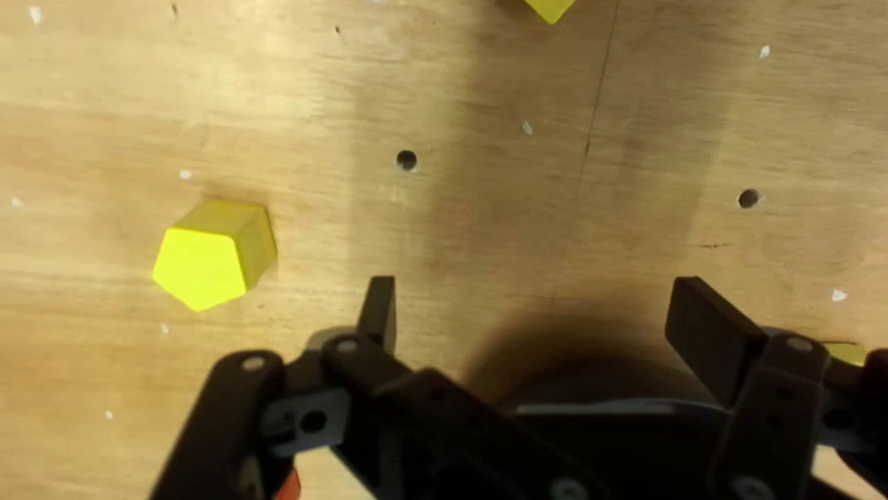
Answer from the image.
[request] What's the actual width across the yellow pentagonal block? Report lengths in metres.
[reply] approx. 0.055 m
